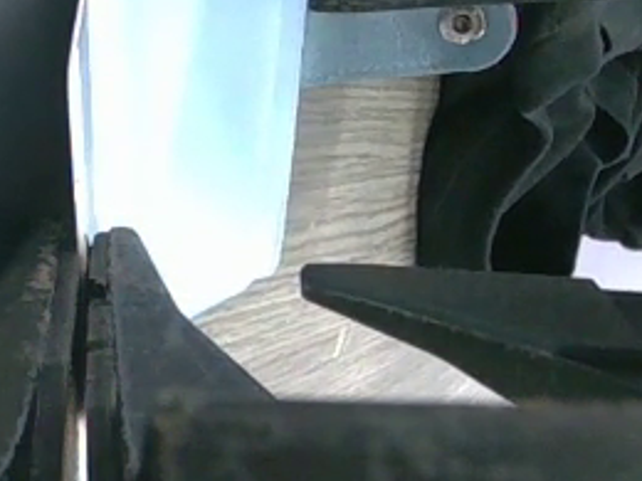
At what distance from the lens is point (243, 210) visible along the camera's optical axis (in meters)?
0.22

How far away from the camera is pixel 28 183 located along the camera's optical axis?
0.14 metres

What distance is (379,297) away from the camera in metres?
0.23

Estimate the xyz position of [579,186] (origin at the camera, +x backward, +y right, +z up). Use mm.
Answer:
(-400, 87, 20)

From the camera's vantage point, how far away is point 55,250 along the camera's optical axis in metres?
0.13

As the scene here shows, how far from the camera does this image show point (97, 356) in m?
0.10

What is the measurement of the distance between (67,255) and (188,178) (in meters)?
0.07

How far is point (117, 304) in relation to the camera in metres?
0.11

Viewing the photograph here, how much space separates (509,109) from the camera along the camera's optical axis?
1.077 feet

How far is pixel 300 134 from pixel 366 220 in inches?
2.55

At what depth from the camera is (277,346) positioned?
0.28 metres

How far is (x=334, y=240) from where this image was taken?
29.7cm

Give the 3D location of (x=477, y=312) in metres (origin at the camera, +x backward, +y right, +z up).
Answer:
(-0.217, 0.028, -0.013)

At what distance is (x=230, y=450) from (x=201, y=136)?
16.1 cm

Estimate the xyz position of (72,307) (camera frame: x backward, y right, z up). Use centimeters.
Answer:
(-11.0, -2.6, -0.7)
